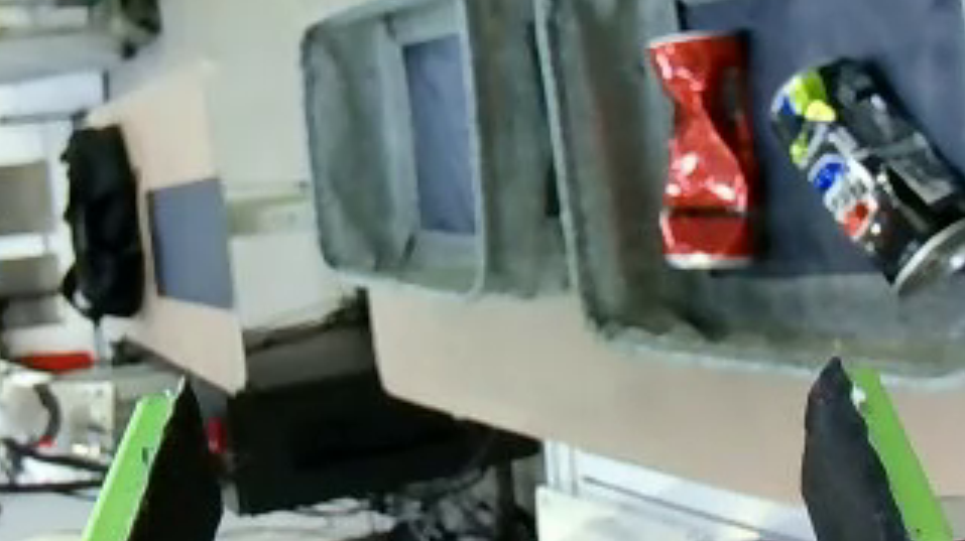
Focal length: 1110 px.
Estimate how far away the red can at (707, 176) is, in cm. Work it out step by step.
True span ≈ 12.5 cm
Edges: (697, 36), (714, 271)
Span in the image = √((714 − 697)² + (271 − 36)²) = 236 px
Depth = focal length × true span / span in the image = 1110 × 12.5 / 236 = 58.8 cm
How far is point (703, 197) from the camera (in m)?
0.575
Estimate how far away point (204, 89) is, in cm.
202.3
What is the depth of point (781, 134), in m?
0.506
